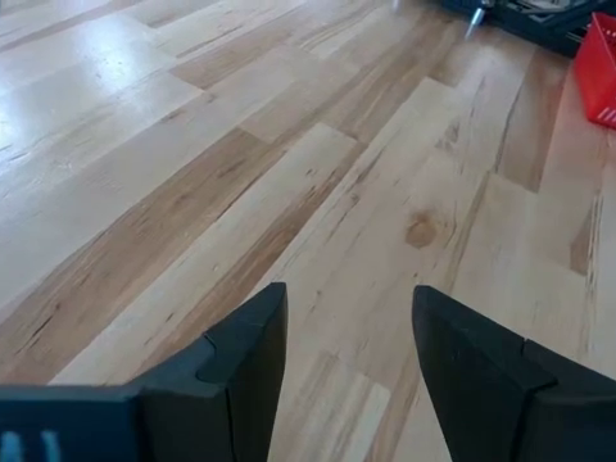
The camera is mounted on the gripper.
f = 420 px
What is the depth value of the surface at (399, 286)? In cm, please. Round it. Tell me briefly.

From the lens, the surface at (399, 286) is about 24 cm away.

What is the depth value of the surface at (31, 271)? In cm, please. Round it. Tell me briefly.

From the lens, the surface at (31, 271) is about 21 cm away.

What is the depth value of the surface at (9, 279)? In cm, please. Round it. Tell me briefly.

From the lens, the surface at (9, 279) is about 21 cm away.

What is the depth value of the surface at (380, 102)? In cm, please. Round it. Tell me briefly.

From the lens, the surface at (380, 102) is about 37 cm away.

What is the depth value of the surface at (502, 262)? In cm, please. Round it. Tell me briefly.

From the lens, the surface at (502, 262) is about 27 cm away.

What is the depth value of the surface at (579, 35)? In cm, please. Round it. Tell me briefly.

From the lens, the surface at (579, 35) is about 51 cm away.

